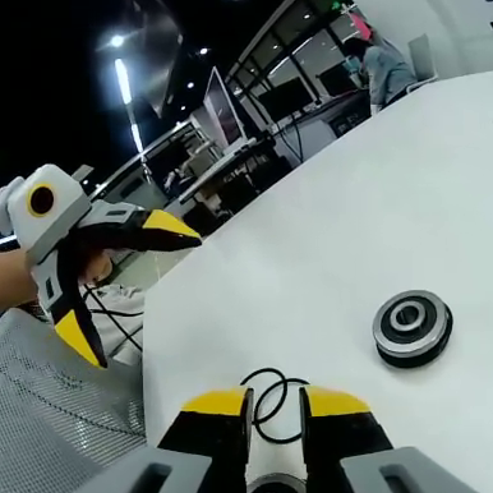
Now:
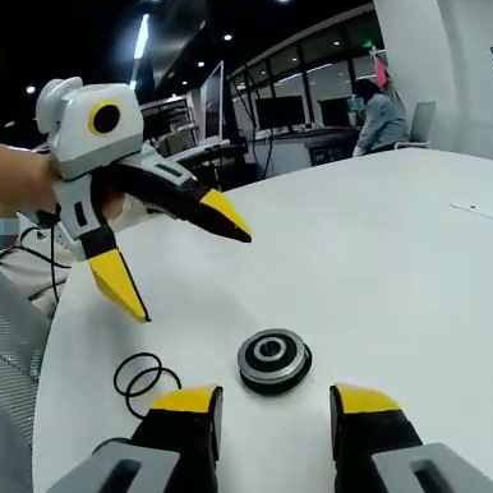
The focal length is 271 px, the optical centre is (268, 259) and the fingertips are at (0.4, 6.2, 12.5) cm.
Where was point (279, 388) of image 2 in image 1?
[423, 359]
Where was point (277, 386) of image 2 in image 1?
[421, 357]
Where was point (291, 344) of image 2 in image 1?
[429, 305]
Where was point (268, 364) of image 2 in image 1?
[409, 333]
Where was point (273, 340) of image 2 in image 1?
[409, 305]
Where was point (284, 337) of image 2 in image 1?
[420, 299]
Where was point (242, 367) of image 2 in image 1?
[379, 342]
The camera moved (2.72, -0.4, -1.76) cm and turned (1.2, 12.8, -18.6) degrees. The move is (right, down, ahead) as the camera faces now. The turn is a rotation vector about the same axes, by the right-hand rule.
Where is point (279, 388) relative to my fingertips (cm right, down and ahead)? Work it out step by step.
In image 1: (423, 359)
Lens distortion: too large to triangulate
Estimated depth: about 14.2 cm
Right of the camera: about 0.7 cm
Down from the camera: about 7.4 cm
Offset = (right, down, depth) - fingertips = (0.7, 7.4, 14.2) - (0.4, 6.2, 12.5) = (0.3, 1.2, 1.7) cm
Between the fingers? no
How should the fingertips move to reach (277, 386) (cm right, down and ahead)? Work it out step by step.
In image 1: (421, 357)
Lens distortion: too large to triangulate
Estimated depth: about 14.1 cm
Right of the camera: about 0.5 cm
Down from the camera: about 7.2 cm
Offset = (right, down, depth) - fingertips = (0.5, 7.2, 14.1) - (0.4, 6.2, 12.5) = (0.1, 1.0, 1.6) cm
Between the fingers? no
